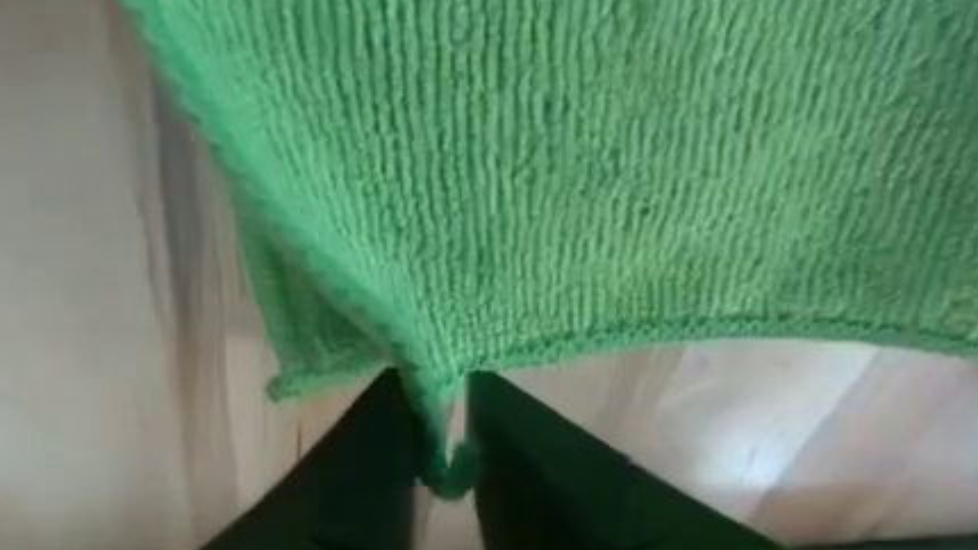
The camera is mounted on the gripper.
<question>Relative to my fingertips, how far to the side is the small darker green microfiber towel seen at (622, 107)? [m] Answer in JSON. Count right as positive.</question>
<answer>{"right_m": 0.020}</answer>
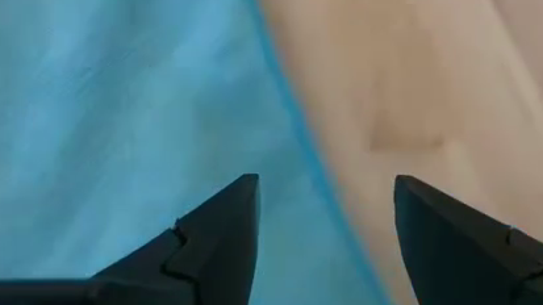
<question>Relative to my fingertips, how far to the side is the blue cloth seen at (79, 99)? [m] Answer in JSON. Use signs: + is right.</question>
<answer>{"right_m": -0.087}</answer>
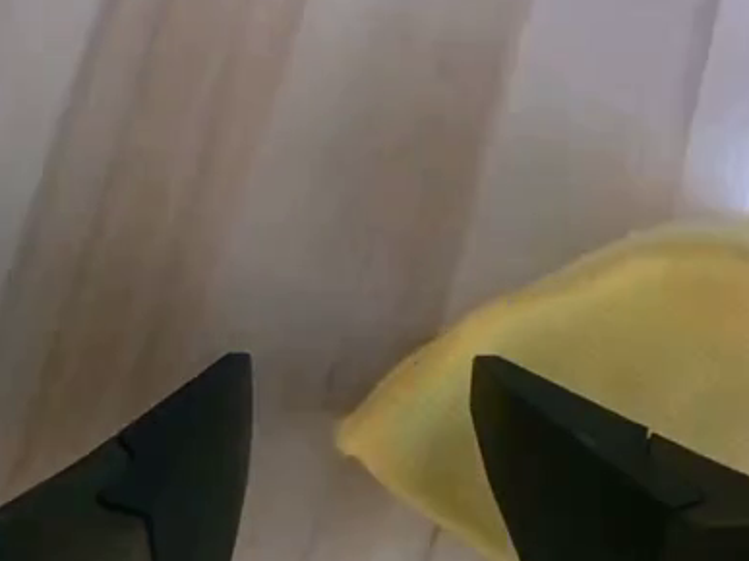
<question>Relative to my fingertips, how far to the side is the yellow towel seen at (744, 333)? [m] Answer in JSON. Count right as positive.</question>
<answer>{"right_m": 0.071}</answer>
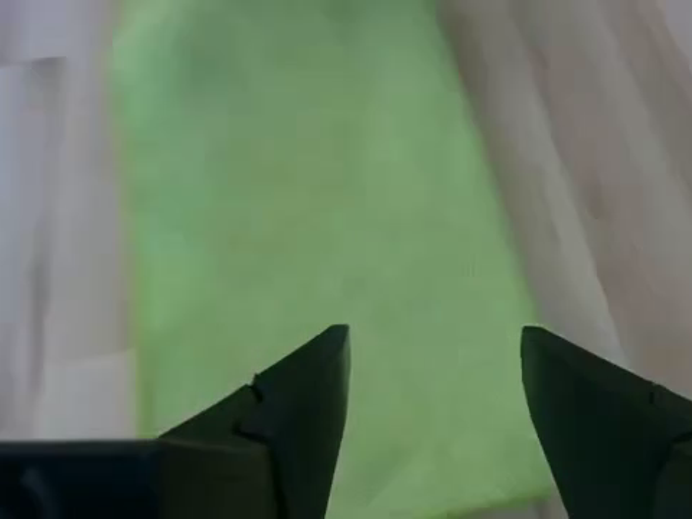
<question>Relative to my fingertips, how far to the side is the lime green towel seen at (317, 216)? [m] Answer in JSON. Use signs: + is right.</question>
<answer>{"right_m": -0.042}</answer>
